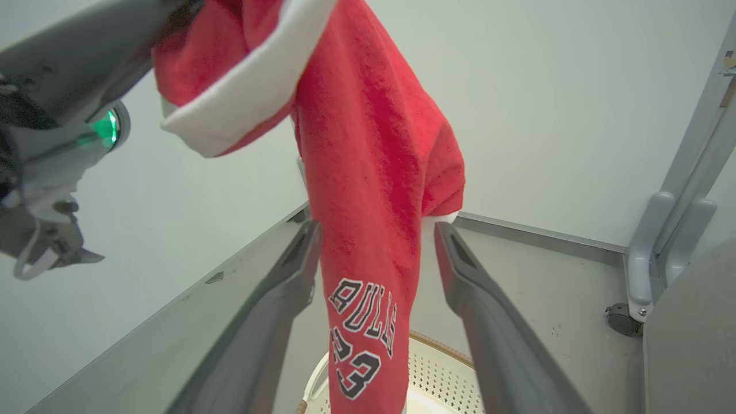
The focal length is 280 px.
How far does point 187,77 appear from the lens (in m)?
0.094

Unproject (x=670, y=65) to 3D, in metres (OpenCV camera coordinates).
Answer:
(0.537, -0.291, 0.464)

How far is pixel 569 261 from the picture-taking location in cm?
77.3

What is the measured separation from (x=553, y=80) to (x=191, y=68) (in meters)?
0.705

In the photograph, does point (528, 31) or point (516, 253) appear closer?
point (528, 31)

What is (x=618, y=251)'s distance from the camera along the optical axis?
0.685 meters

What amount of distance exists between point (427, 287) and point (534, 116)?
0.494 metres

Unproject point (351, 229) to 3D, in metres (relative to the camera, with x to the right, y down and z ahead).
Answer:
(-0.008, 0.000, 0.120)

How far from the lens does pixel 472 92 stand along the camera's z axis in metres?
0.673

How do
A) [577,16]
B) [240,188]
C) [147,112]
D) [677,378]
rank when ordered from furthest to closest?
[240,188] → [147,112] → [577,16] → [677,378]

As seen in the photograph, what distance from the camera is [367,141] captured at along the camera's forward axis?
0.408 feet

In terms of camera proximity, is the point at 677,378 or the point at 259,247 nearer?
the point at 677,378

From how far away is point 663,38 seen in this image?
45.1cm

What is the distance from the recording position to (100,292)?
1.993ft

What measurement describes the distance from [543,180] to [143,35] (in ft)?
2.602

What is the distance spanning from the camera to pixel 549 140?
63.9 cm

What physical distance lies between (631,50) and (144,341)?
129.9 centimetres

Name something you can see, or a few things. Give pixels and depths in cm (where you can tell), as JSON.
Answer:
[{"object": "grey seat", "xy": [690, 333]}, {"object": "basket", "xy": [437, 374], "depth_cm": 48.8}]
